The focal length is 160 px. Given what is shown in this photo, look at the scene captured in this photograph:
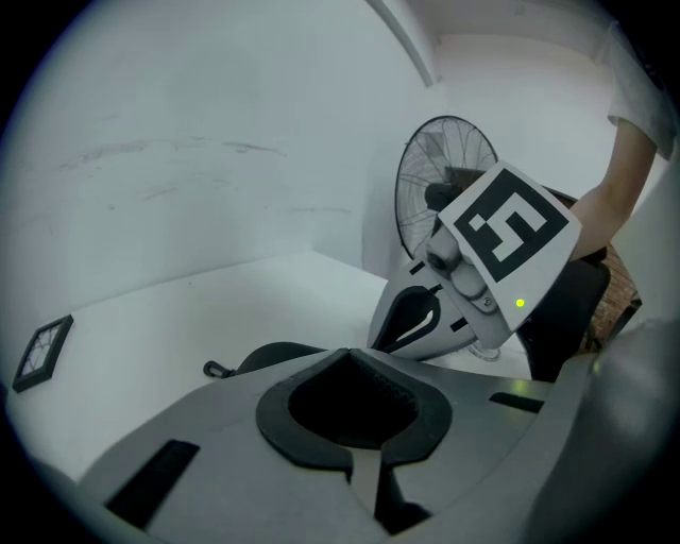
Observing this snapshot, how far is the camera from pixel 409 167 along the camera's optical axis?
54.3 centimetres

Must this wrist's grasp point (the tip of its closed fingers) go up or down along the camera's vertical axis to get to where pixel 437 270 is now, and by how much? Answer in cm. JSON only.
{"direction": "up", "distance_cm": 5.4}

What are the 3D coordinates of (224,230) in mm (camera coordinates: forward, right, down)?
(319, -278, -97)

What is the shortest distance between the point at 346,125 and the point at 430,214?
59.8 centimetres

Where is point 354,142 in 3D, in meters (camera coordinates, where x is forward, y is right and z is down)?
(0.520, 0.040, -0.494)

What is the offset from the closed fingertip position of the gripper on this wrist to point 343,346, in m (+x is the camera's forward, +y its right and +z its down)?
(0.082, -0.008, 0.042)

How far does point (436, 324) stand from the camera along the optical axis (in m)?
0.12

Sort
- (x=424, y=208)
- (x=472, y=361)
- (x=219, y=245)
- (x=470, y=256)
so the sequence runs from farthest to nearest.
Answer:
(x=424, y=208)
(x=219, y=245)
(x=472, y=361)
(x=470, y=256)

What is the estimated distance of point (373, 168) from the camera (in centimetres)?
65.2

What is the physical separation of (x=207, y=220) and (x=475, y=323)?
1.519 feet

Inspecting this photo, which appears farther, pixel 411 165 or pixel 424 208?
pixel 424 208

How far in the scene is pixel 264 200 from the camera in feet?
1.21

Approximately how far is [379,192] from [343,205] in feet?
0.91

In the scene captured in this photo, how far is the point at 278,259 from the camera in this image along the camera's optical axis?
0.42 m

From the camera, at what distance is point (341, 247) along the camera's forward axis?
25.93 inches

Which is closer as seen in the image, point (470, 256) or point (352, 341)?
point (470, 256)

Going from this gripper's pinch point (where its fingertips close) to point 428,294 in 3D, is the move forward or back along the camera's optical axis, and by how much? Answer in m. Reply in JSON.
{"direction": "forward", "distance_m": 0.031}

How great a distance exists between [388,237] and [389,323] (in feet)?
2.88

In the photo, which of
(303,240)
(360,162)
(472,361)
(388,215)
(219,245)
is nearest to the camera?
(472,361)

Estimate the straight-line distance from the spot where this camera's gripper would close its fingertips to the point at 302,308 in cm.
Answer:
16.2

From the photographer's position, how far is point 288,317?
9.06 inches

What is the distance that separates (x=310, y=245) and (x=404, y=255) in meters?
0.96

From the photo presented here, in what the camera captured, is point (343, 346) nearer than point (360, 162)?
Yes

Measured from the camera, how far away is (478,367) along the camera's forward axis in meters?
0.16

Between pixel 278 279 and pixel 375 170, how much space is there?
66.0 centimetres

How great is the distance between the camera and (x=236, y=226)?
0.34 meters

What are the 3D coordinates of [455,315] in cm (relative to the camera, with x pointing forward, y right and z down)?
(11.1, 8.9, 3.5)
